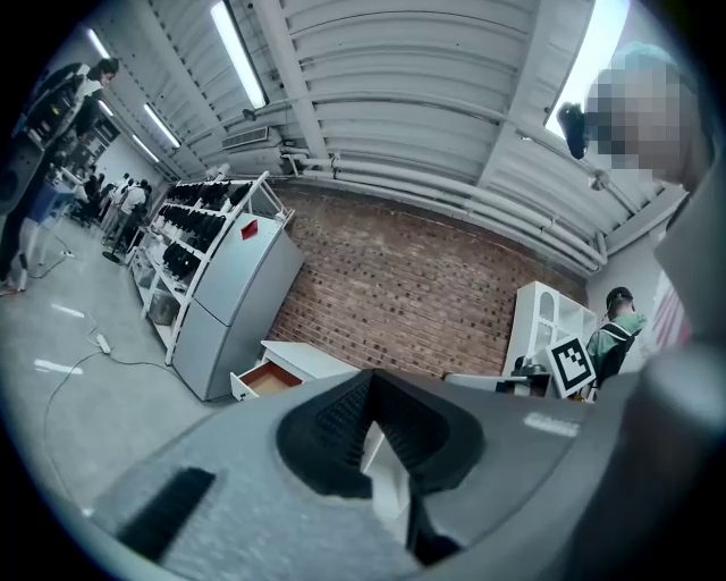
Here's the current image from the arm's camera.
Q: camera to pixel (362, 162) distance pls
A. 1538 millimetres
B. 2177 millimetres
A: A
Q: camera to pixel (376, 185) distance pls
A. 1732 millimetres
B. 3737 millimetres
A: A
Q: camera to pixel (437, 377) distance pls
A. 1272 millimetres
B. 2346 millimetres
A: A
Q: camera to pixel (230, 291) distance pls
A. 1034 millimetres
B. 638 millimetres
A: A
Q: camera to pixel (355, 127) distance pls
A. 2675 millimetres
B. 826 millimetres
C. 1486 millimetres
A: C
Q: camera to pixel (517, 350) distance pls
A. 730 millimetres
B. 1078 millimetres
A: B
